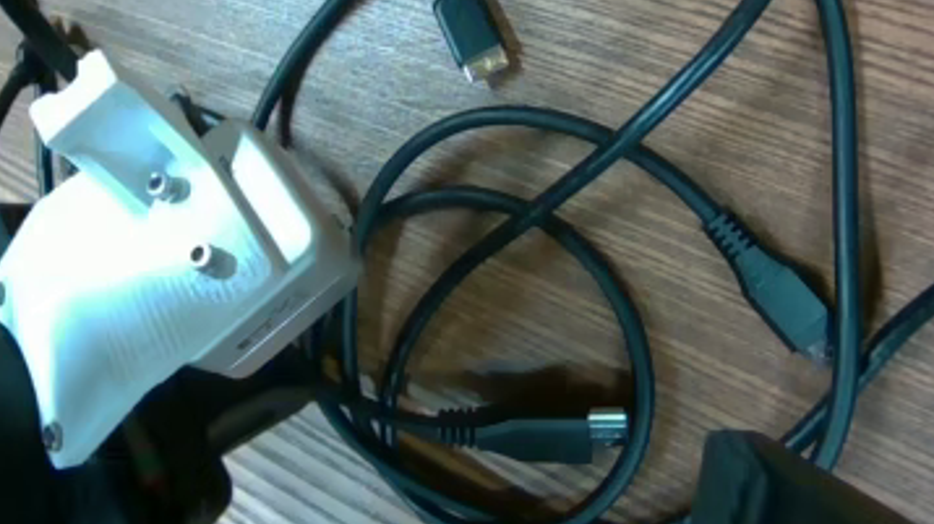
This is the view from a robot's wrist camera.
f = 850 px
Q: Robot self-check: advance 0.072 m in gripper direction; still short of the plug at (778, 290)? True or false?
A: True.
Q: need to line the fingers up with the plug at (778, 290), which way, left or right?
A: Looks like right.
